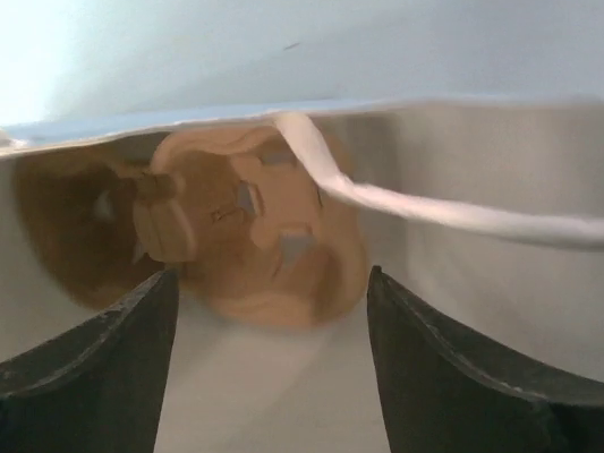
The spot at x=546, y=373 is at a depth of 7.9 cm.
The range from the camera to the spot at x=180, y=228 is 34.8 cm.
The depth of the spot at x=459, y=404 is 7.8 cm.
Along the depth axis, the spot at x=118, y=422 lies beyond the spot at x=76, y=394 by 2.0 cm.
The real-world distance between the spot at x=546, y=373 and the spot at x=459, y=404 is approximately 1.5 cm.
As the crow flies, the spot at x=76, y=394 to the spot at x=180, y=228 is 28.3 cm.
